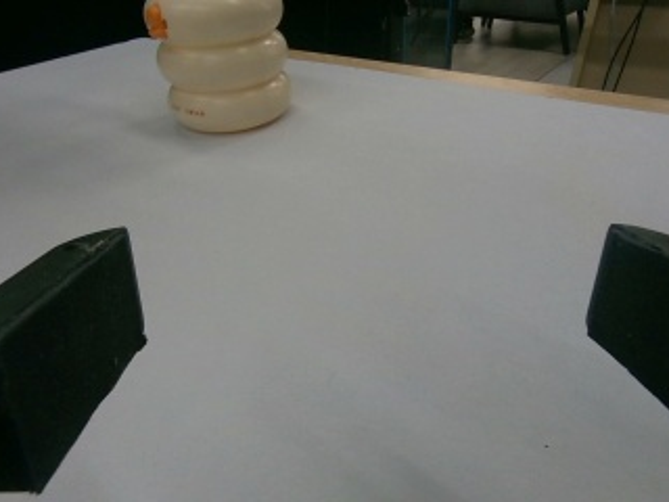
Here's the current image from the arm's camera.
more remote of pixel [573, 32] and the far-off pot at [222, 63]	Pixel [573, 32]
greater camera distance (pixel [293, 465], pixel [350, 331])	Pixel [350, 331]
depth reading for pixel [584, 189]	262 mm
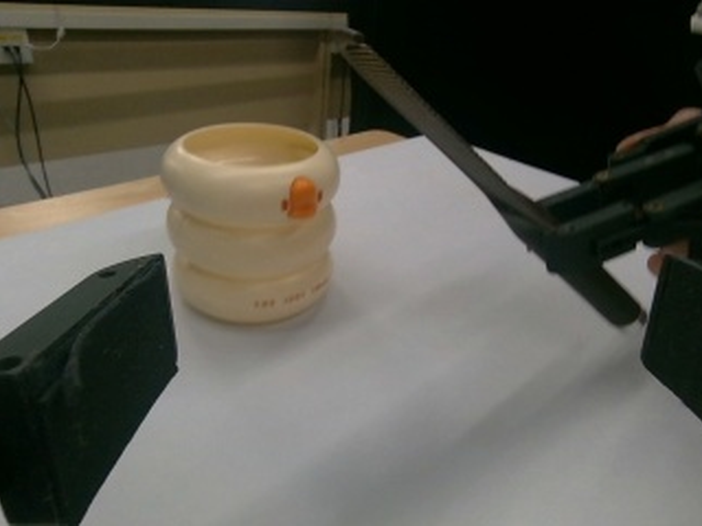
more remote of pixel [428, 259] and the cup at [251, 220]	Pixel [428, 259]
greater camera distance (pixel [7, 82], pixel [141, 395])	Pixel [7, 82]
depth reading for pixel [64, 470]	62 mm
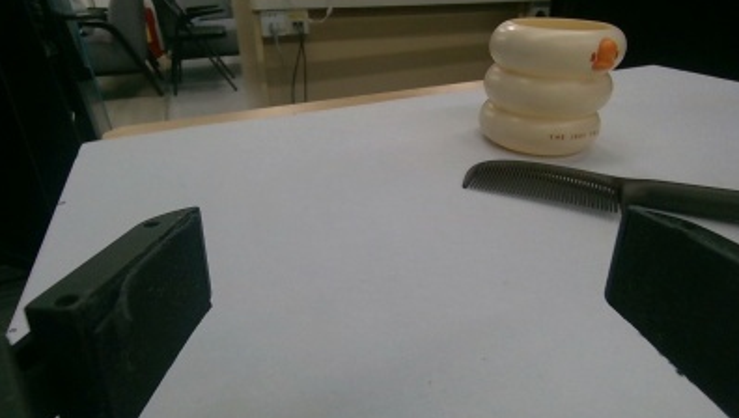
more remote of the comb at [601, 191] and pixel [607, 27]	Pixel [607, 27]
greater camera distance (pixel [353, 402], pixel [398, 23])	Pixel [398, 23]
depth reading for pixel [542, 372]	167 mm
